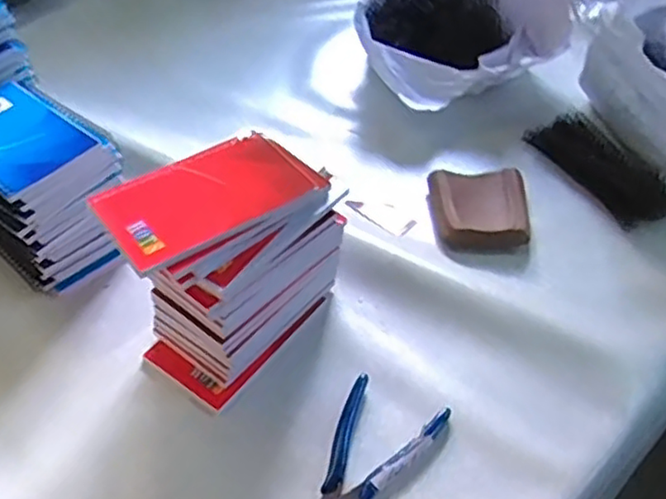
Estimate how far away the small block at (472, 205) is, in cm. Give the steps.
Edge pixels: (429, 210), (528, 210)
Actual span ≈ 9.1 cm
Span in the image = 528 - 429 = 99 px
Focal length ≈ 660 px
Distance = focal length · actual span / span in the image = 660 · 9.1 / 99 = 60.7 cm
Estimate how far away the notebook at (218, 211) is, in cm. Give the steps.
Edge pixels: (116, 243), (301, 160)
Actual span ≈ 13.5 cm
Span in the image = √((301 - 116)² + (243 - 160)²) = 203 px
Distance = focal length · actual span / span in the image = 660 · 13.5 / 203 = 43.9 cm
